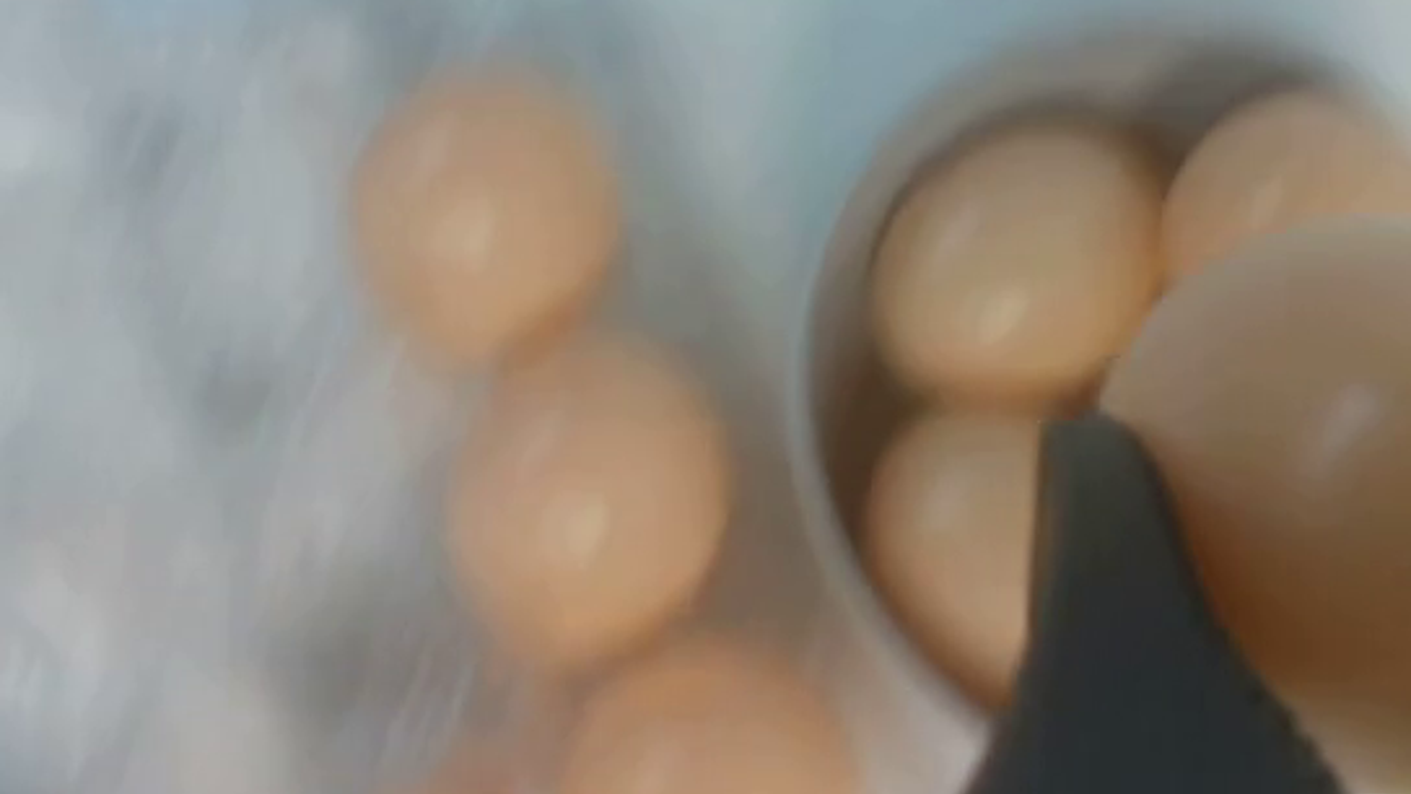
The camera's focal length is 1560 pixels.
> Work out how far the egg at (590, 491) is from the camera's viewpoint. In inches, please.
9.0 in
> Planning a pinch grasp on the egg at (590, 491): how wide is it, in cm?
4.6 cm
